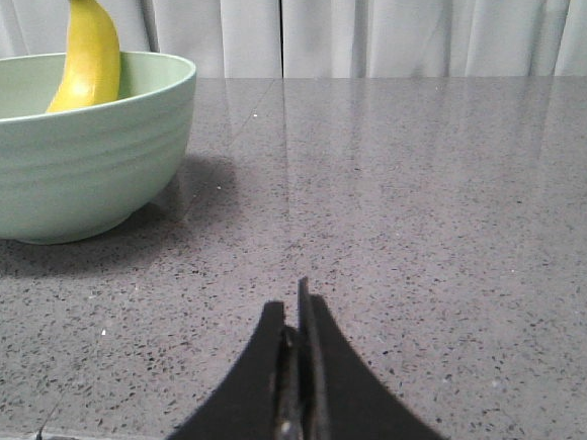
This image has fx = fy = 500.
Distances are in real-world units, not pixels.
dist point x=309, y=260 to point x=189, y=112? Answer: 122 mm.
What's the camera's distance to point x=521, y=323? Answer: 245 mm.
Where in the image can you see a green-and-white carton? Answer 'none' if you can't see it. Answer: none
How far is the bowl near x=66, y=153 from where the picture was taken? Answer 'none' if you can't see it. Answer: 249 mm.
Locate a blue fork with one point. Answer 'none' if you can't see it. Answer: none
